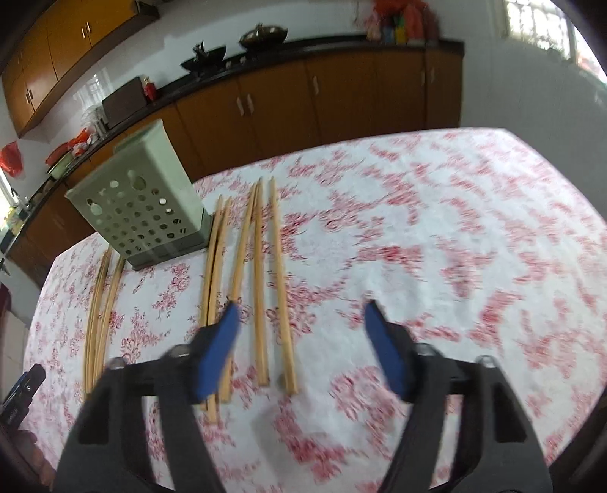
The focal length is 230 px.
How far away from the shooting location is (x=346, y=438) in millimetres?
109

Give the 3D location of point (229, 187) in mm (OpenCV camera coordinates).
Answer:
(-106, -88, 320)

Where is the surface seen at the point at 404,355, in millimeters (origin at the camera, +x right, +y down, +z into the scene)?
(38, 40, 73)

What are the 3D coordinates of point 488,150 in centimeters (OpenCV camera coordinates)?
(32.9, -17.1, 28.7)

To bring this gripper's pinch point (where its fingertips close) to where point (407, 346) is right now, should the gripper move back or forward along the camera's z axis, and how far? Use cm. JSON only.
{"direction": "back", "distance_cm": 5.1}

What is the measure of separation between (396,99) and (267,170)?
1.332 meters

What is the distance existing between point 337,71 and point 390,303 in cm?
132.8

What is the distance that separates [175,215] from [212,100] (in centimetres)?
115.9

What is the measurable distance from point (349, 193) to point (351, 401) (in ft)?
0.697

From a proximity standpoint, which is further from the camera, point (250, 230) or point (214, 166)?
point (214, 166)

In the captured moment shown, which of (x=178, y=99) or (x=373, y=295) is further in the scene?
(x=178, y=99)

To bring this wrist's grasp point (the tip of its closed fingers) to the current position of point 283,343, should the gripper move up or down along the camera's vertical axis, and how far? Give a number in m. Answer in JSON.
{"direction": "down", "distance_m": 0.033}

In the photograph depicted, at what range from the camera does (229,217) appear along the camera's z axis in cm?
27.3

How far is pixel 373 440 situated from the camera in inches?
4.10

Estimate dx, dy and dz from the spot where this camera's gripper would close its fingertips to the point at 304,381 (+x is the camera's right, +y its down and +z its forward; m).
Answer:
(0.000, 0.055, 0.011)

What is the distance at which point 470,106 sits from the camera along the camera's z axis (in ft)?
3.652

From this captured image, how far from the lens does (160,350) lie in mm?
170

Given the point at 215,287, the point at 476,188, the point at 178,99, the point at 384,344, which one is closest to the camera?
the point at 384,344

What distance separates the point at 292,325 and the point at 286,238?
0.092m

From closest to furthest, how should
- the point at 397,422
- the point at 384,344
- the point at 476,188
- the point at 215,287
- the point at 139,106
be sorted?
the point at 384,344, the point at 397,422, the point at 215,287, the point at 476,188, the point at 139,106

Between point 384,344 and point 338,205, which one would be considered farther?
point 338,205

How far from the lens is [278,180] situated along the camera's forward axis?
0.305 metres

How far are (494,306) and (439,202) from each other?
13.1 cm

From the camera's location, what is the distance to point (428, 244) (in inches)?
7.60

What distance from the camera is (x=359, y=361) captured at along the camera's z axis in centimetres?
14.3

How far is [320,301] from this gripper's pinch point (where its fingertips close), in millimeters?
52

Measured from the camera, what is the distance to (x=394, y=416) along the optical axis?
0.367 feet
